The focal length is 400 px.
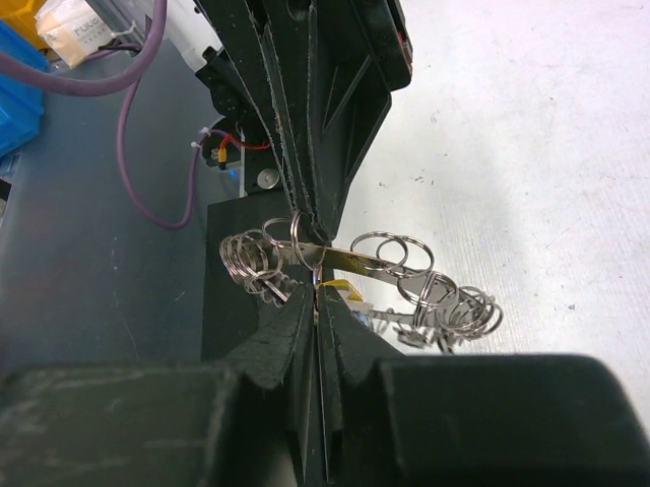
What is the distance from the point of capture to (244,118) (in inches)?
18.67

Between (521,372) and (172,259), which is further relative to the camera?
(172,259)

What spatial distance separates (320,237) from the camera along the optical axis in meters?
0.151

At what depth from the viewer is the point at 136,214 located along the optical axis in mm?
552

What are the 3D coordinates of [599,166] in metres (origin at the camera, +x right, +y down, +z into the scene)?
(0.284, -0.077, 0.405)

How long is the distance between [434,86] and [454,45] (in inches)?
2.79

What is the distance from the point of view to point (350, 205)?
468 millimetres

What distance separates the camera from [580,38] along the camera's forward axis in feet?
1.540

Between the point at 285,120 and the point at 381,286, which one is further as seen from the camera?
the point at 381,286

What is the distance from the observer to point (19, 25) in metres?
0.709

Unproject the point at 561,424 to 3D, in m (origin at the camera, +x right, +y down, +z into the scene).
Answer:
(0.018, 0.014, 0.030)

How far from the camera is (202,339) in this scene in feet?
1.483

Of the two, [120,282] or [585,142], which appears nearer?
[585,142]

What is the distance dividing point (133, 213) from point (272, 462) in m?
0.560

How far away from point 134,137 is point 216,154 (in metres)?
0.174

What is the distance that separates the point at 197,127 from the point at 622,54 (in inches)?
21.27

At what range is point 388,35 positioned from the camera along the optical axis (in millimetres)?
165
